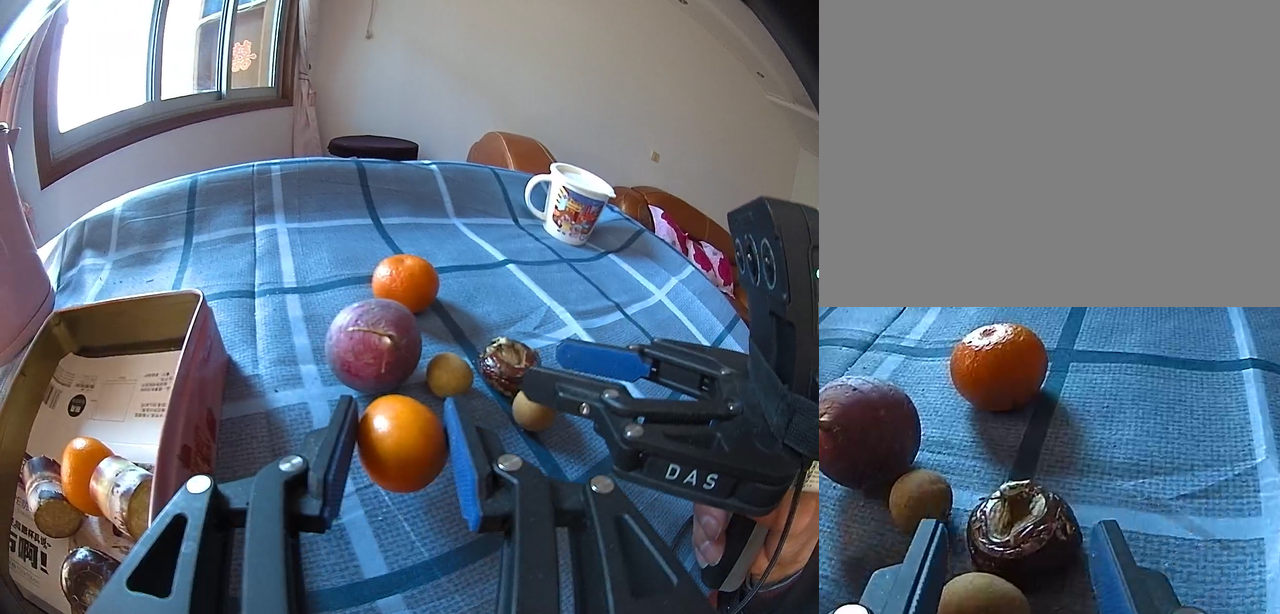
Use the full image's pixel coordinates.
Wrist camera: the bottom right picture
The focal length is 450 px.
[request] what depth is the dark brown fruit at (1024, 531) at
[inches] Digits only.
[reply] 6
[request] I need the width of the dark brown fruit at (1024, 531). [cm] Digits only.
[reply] 4
